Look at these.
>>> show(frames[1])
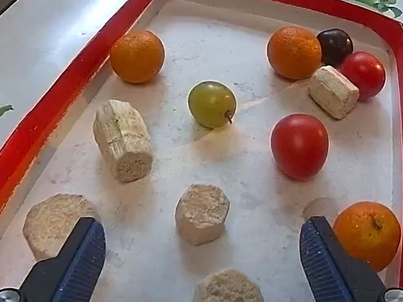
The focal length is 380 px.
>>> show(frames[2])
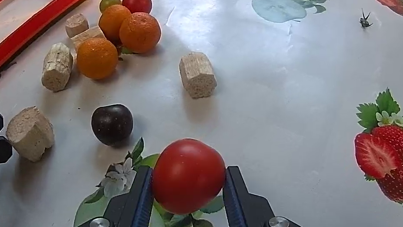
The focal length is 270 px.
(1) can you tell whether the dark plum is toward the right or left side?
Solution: left
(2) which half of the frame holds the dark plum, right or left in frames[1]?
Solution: right
